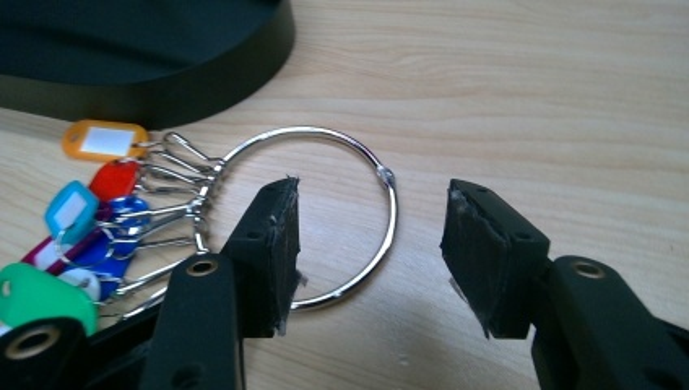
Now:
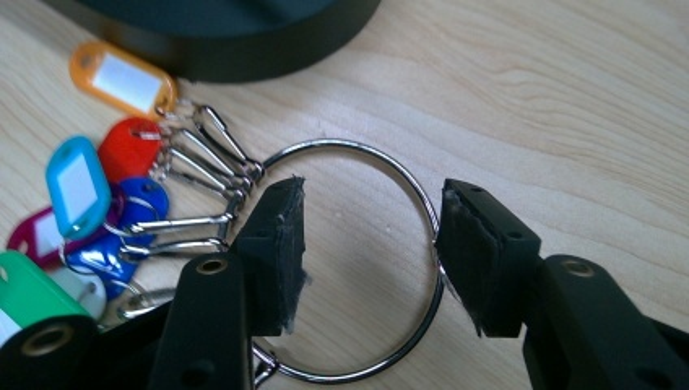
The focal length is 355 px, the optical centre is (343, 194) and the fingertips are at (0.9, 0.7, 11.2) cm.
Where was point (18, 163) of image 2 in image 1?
[21, 220]
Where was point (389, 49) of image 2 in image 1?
[308, 71]
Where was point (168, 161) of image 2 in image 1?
[146, 180]
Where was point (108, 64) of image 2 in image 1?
[92, 134]
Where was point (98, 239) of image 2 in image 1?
[89, 246]
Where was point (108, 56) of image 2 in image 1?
[91, 128]
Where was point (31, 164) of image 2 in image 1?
[32, 218]
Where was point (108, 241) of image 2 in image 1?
[97, 248]
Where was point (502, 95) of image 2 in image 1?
[403, 73]
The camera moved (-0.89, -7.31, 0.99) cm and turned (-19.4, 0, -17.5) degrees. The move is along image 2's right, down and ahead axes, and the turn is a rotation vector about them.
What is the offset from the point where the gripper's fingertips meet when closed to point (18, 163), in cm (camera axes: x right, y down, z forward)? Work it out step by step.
Same point in image 1: (21, 220)
Lens distortion: small
With the camera's turn undone = (21, 220) rotated by (19.4, 0, 17.5) degrees = (21, -10)
Shift in y = -10 - 163 = -173 px
Pixels from centre = -10 - 194 = -204 px
Depth = (focal length × move down - pixels from centre × move ahead) / shift = (355 × (-7.31) - (-204) × 0.99) / (-173) = (-2595.05 - (-201.96)) / (-173) = -2393.09 / (-173) = 13.8 cm
Right of the camera ≈ -12.8 cm
Down from the camera ≈ -1.2 cm
From the fingertips = (right, down, depth) - fingertips = (-12.8, -1.2, 13.8) - (0.9, 0.7, 11.2) = (-13.7, -1.9, 2.6) cm
Between the fingers? no
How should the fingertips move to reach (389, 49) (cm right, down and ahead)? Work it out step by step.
Same point in image 1: (308, 71)
Lens distortion: small
With the camera's turn undone = (308, 71) rotated by (19.4, 0, 17.5) degrees = (368, -93)
Shift in y = -93 - 49 = -142 px
Pixels from centre = -93 - 194 = -287 px
Depth = (focal length × move down - pixels from centre × move ahead) / shift = (355 × (-7.31) - (-287) × 0.99) / (-142) = (-2595.05 - (-284.13)) / (-142) = -2310.92 / (-142) = 16.3 cm
Right of the camera = (x - centre x) × depth / focal length = (389 - 343) × 16.3 / 355 = 2.1 cm
Down from the camera = (y - centre y) × depth / focal length = (49 - 194) × 16.3 / 355 = -6.7 cm
From the fingertips = (right, down, depth) - fingertips = (2.1, -6.7, 16.3) - (0.9, 0.7, 11.2) = (1.2, -7.4, 5.1) cm
Between the fingers? no
